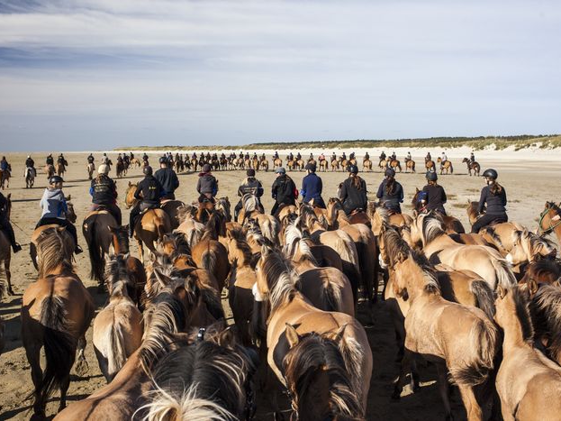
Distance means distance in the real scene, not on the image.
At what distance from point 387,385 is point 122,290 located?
342cm

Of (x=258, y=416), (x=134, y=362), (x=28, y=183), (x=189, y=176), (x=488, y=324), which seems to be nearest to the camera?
(x=134, y=362)

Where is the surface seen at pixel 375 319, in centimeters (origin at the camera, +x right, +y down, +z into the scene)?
(165, 190, 812)

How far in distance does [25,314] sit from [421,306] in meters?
4.32

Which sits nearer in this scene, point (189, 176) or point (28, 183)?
point (28, 183)

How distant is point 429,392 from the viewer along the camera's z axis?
5.68m

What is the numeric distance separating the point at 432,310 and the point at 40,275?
5057mm

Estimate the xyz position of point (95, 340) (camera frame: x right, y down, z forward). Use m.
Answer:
(-1.80, 1.27, 4.57)

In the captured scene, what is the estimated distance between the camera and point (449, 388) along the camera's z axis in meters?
5.40

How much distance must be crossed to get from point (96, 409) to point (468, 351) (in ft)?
10.4

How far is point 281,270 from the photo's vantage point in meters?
5.04

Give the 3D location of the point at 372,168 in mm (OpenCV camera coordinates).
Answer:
(9496, -4374, 48219)

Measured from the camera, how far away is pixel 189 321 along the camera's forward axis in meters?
4.53

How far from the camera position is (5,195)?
26.1 metres

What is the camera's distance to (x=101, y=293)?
9438 millimetres

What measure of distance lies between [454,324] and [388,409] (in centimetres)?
149

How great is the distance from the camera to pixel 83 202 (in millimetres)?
23927

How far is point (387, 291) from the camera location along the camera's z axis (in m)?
6.61

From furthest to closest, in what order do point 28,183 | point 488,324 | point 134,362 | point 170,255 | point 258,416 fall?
1. point 28,183
2. point 170,255
3. point 258,416
4. point 488,324
5. point 134,362

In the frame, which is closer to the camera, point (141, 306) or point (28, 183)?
point (141, 306)

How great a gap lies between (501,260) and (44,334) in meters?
5.66

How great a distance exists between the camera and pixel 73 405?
287 centimetres

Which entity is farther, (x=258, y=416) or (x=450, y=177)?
(x=450, y=177)
